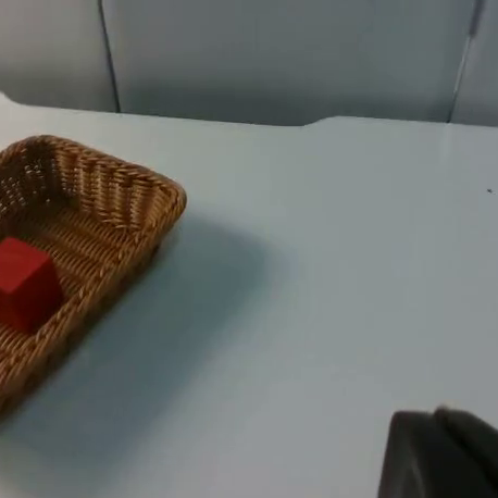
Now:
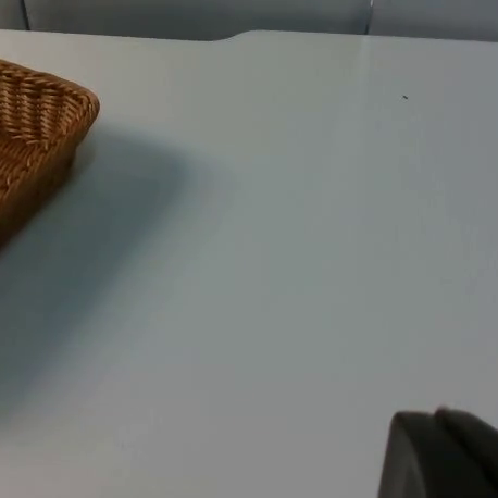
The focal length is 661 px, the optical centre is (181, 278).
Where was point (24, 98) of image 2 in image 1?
[116, 186]
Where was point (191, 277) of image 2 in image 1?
[270, 370]
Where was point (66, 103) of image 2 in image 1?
[155, 194]
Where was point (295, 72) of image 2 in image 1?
[375, 159]
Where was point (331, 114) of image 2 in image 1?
[411, 204]
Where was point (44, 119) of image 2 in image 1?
[133, 206]
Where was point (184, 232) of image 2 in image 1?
[263, 321]
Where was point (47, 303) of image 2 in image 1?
[131, 389]
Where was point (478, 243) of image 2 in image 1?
out of view
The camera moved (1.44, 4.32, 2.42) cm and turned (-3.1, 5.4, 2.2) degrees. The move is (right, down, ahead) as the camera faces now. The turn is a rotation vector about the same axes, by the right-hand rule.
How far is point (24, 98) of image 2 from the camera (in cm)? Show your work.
In image 1: (116, 186)
Lens distortion: small
With the camera's turn undone = (116, 186) rotated by (3.1, -5.4, -2.2) degrees = (47, 151)
Shift in y = 151 - 98 = 53 px
Pixels from centre = 151 - 278 = -127 px
Depth = (focal length * move down - pixels from centre * move ahead) / shift = (661 * 4.32 - (-127) * 2.42) / 53 = (2855.52 - (-307.34)) / 53 = 3162.86 / 53 = 59.7 cm
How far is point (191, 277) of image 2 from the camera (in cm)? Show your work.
In image 1: (270, 370)
Lens distortion: small
With the camera's turn undone = (270, 370) rotated by (3.1, -5.4, -2.2) degrees = (210, 331)
Shift in y = 331 - 277 = 54 px
Pixels from centre = 331 - 278 = 53 px
Depth = (focal length * move down - pixels from centre * move ahead) / shift = (661 * 4.32 - 53 * 2.42) / 54 = (2855.52 - 128.26) / 54 = 2727.26 / 54 = 50.5 cm
